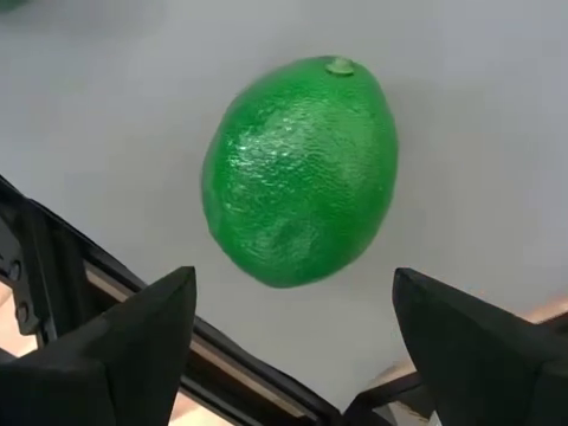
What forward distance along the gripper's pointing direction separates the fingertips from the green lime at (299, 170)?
About 1.0 centimetres.
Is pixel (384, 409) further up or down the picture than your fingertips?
Down.
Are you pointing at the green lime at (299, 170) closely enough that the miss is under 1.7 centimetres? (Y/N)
N.
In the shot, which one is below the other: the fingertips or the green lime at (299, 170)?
The fingertips.
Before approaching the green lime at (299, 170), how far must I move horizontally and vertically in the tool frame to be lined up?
Right by 0.1 centimetres, then up by 3.0 centimetres.
